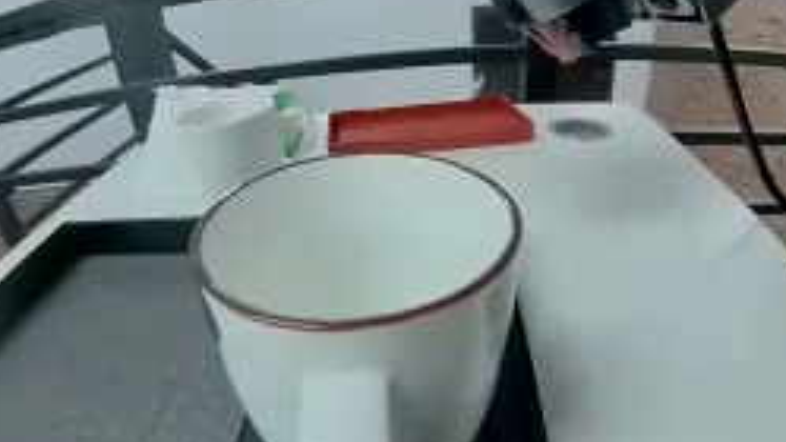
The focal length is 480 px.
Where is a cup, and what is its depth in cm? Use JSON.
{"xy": [235, 137], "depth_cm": 32.4}
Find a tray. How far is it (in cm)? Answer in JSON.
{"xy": [71, 412], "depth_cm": 20.4}
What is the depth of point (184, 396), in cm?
20.8
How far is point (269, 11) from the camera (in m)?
4.516
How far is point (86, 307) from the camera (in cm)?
27.6
